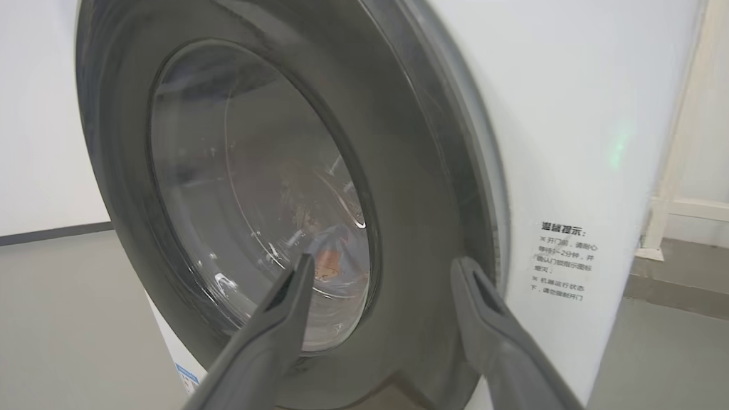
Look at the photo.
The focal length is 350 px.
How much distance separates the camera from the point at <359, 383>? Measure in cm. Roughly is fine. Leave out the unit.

25

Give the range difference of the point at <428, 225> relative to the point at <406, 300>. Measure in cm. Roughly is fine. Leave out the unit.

-3

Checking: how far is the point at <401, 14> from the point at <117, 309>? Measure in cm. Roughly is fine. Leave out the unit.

110

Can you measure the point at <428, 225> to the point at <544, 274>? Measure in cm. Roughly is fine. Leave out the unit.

8

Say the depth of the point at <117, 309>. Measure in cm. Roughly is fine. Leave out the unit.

94

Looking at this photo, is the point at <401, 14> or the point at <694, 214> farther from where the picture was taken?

point at <694, 214>

